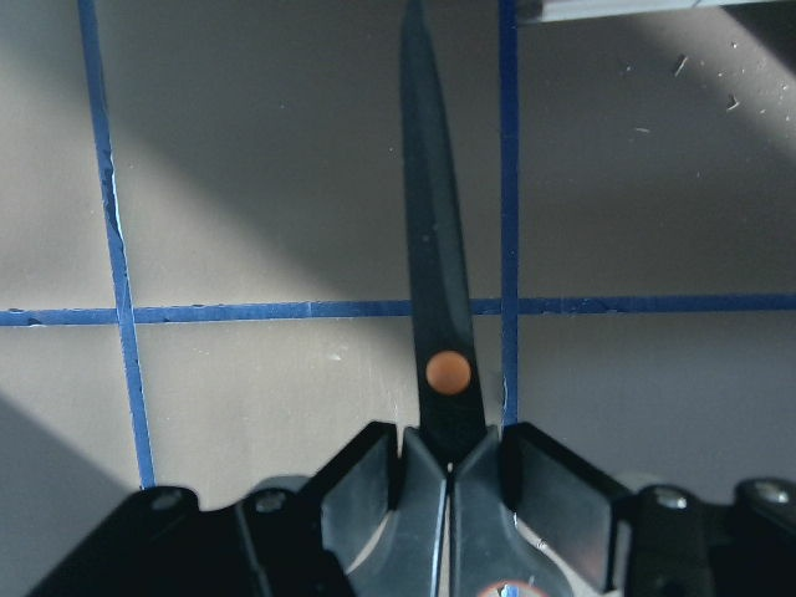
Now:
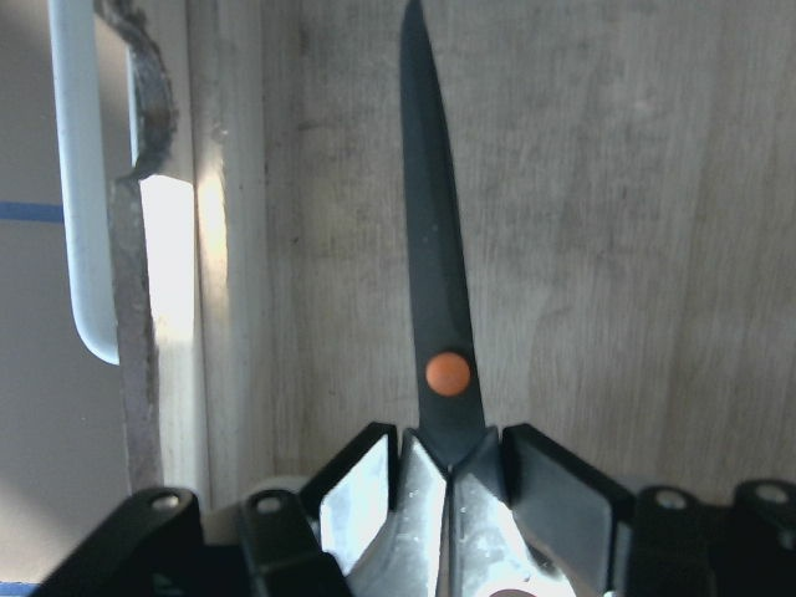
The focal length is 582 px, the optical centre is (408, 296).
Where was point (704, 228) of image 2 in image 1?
out of view
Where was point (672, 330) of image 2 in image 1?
out of view
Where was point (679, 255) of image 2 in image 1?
out of view
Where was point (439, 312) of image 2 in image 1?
moved
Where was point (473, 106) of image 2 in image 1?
out of view
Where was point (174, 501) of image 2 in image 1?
on the gripper
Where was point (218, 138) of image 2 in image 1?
out of view
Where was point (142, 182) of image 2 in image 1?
out of view
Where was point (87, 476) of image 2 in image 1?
[287, 176]
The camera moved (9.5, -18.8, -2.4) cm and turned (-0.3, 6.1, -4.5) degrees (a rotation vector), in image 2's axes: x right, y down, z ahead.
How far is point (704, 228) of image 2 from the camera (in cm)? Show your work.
In image 1: out of view, so can't triangulate
Depth by eye ≈ 20.3 cm
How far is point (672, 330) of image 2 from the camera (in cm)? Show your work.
In image 1: out of view, so can't triangulate
Depth by eye ≈ 21.1 cm
